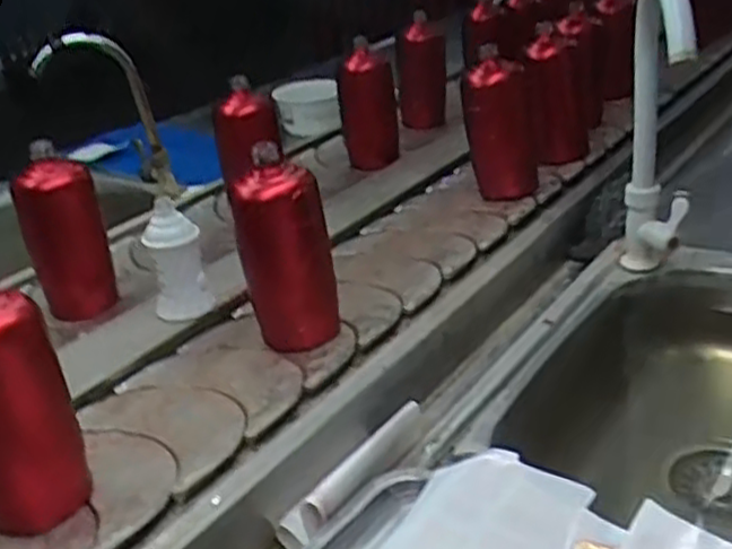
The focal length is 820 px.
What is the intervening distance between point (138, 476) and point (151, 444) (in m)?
0.044

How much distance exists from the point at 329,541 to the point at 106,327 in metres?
0.417

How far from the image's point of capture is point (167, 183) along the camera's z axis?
54.15 inches

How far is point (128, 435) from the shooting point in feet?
2.251

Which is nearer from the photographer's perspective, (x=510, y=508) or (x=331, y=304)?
(x=510, y=508)

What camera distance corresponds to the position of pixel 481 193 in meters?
1.124

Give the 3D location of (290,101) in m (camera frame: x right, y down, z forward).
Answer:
(-0.163, -0.377, 1.778)

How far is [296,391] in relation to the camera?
70.4 cm

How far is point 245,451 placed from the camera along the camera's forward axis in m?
0.647

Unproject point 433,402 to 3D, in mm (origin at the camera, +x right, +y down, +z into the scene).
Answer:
(64, 121, 777)

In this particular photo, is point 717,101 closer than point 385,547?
No

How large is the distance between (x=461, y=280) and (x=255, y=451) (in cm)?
32.6

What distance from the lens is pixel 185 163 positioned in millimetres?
1557

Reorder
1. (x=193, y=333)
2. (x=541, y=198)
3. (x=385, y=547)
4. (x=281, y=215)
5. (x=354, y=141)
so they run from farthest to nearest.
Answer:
1. (x=354, y=141)
2. (x=541, y=198)
3. (x=193, y=333)
4. (x=281, y=215)
5. (x=385, y=547)

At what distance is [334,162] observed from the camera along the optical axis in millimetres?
1417

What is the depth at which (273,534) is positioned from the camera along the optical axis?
60.9cm

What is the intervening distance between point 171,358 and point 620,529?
17.99 inches

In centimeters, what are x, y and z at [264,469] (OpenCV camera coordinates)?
(-7.5, 14.4, 60.5)

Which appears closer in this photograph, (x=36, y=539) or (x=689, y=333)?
(x=36, y=539)

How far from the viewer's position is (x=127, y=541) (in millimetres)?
566

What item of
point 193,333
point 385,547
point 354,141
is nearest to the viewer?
point 385,547

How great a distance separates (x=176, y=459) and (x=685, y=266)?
0.564 metres

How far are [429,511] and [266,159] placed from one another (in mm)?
350
